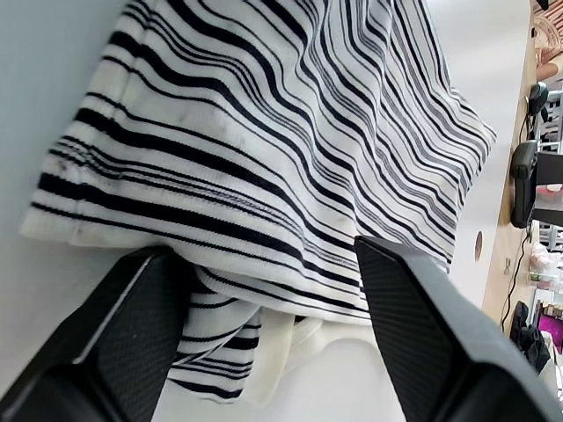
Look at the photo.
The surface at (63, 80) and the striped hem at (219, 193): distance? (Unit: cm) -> Best guess: 5.1 cm.
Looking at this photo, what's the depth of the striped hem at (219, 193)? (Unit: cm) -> Its depth is about 7.7 cm.
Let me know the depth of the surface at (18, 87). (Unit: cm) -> Its depth is about 6.8 cm.
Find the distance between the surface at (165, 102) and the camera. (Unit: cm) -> I'd estimate 7.5 cm.
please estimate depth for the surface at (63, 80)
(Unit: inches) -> The surface at (63, 80) sits about 2.8 in away.
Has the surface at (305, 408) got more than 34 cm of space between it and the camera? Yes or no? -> No.
